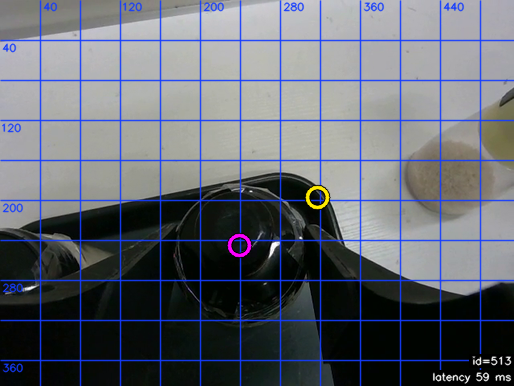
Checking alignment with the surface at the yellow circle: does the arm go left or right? Right.
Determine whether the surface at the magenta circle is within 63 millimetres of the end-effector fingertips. Yes.
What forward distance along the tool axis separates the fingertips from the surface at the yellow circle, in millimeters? 63 millimetres.
